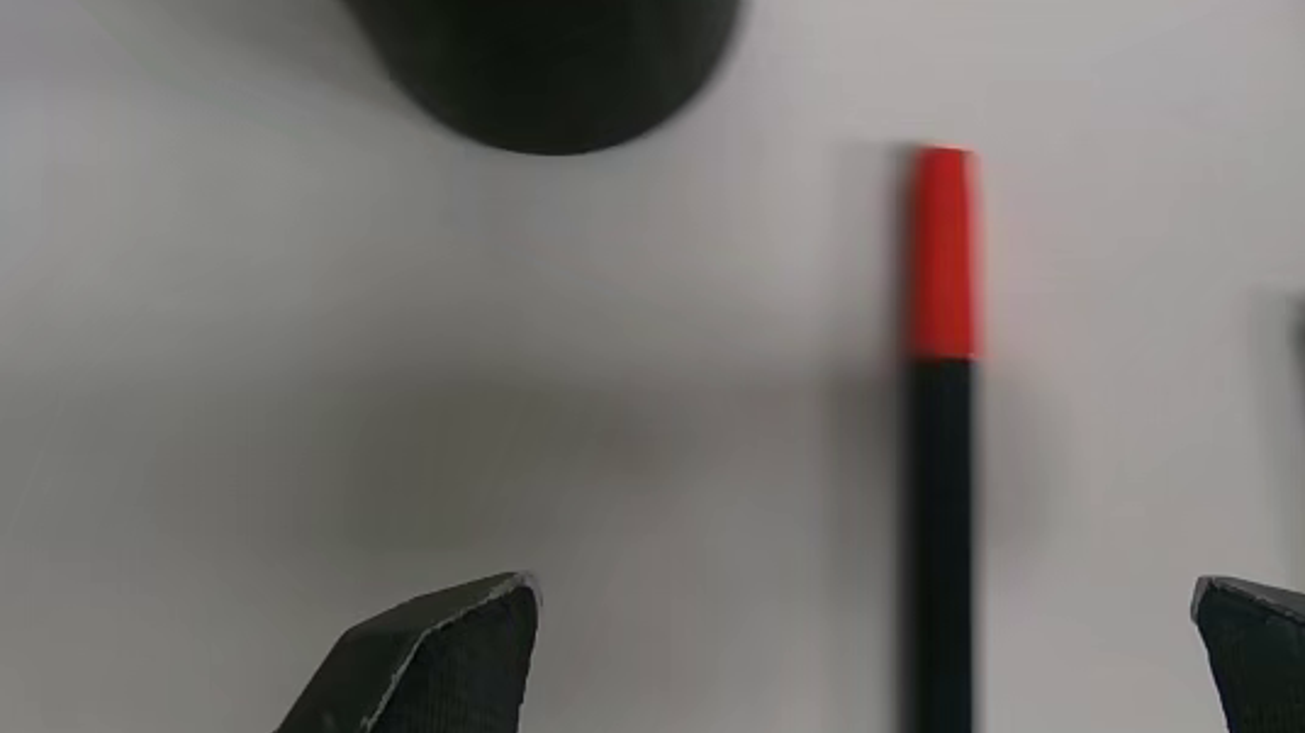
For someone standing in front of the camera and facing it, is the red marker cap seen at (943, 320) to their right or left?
left

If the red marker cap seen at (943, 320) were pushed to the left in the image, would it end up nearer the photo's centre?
yes

